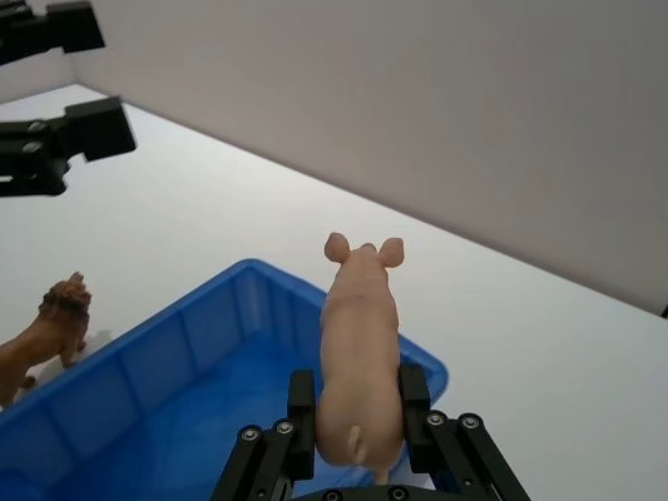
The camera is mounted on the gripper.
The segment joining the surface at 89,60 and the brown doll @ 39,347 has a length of 26.0 inches.
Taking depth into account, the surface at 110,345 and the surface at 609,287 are 16.5 inches apart.
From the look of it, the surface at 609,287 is 17.7 inches from the camera.
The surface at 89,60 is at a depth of 32.9 inches.
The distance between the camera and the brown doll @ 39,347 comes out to 13.4 inches.
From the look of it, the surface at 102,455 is 12.5 inches from the camera.
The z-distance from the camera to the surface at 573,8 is 14.3 inches.
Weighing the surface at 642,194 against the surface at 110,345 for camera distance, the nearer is the surface at 110,345.
